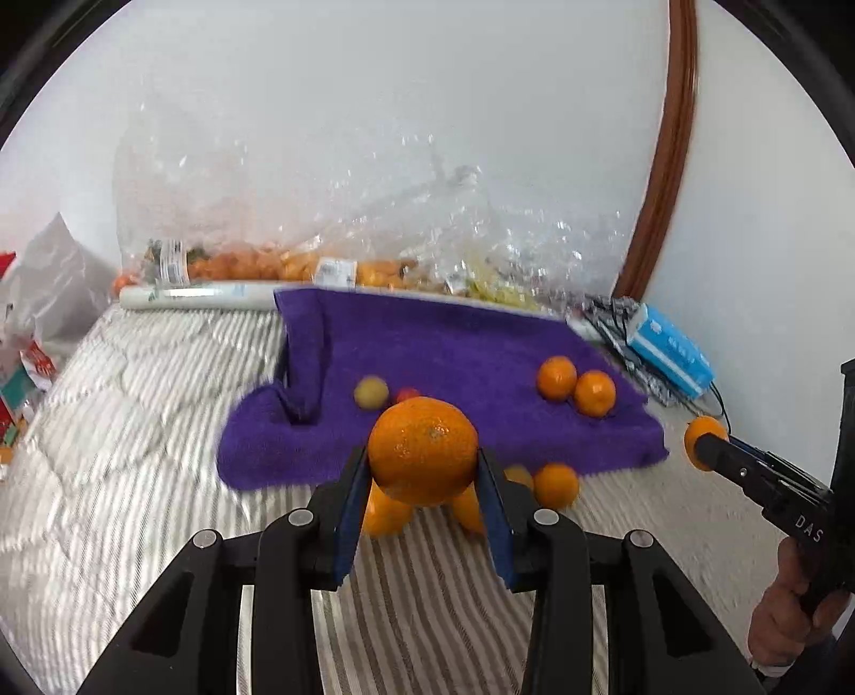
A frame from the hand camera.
Set the gripper width for the large tangerine near 422,452: how wide is it?
0.038 metres
Could you estimate how far the large tangerine near 422,452 is from the camera?
0.105 metres
If you measured from the camera, would the purple towel near 455,353 or the smaller tangerine near 697,430 be closer?
The smaller tangerine
